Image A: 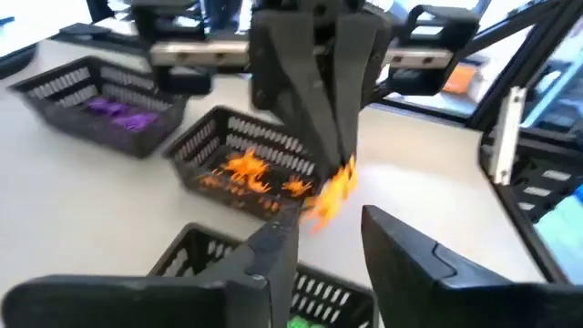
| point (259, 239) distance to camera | 3.0 inches |
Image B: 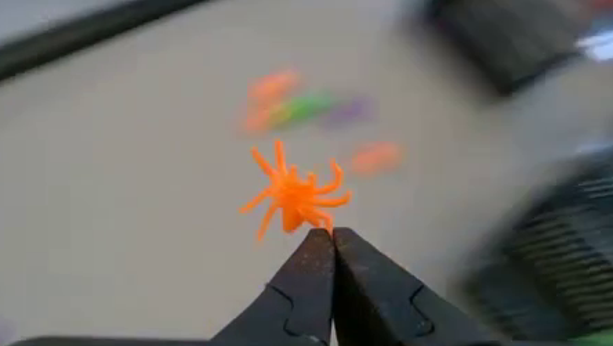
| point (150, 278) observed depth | 9.6 inches |
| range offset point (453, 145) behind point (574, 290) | 2.6 inches |
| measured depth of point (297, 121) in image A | 5.6 inches |
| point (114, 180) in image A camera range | 12.2 inches |
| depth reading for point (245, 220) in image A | 12.0 inches |
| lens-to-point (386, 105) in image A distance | 21.0 inches |
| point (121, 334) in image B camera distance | 8.8 inches |
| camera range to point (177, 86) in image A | 6.5 inches |
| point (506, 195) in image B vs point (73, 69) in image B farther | Point (506, 195) in image B |
